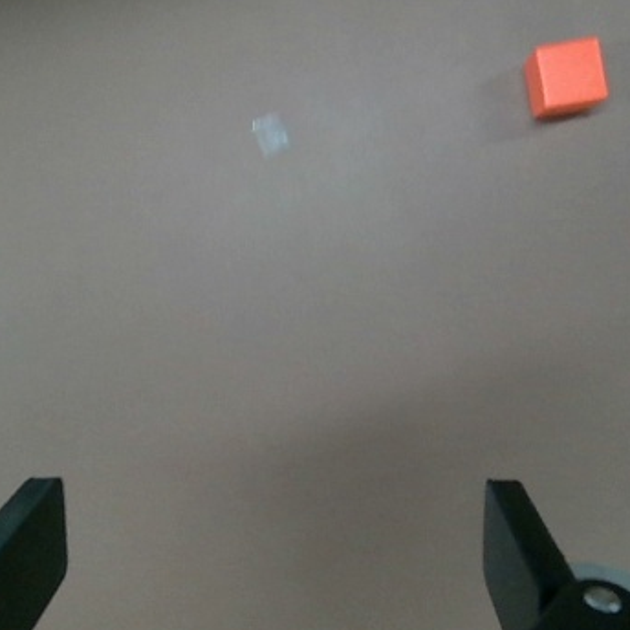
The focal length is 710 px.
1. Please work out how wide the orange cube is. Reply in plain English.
roughly 5.6 cm
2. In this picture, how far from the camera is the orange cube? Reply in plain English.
I'd say 55.5 cm.
